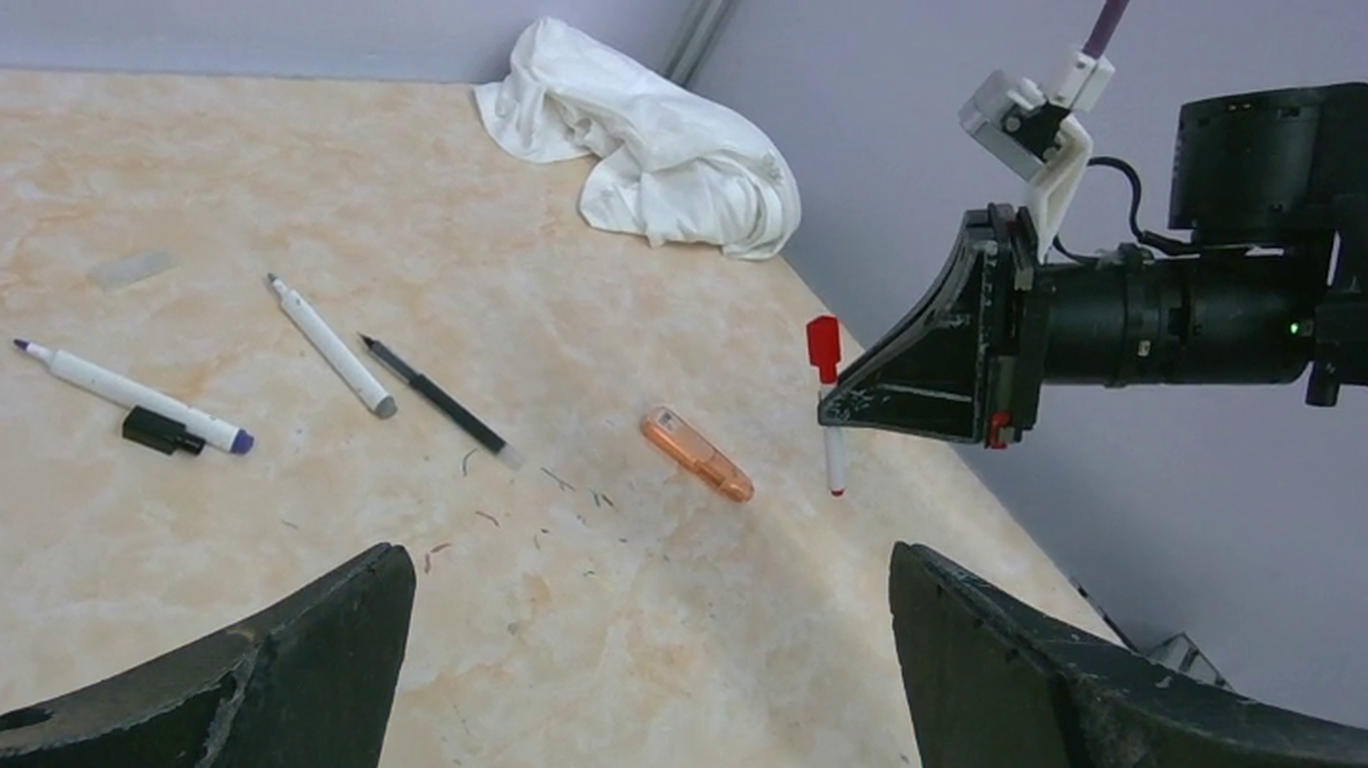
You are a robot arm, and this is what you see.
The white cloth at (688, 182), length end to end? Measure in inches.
About 11 in, I think.
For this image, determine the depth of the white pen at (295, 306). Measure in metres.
Depth: 0.46 m.
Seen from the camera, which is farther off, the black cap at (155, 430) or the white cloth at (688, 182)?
That would be the white cloth.
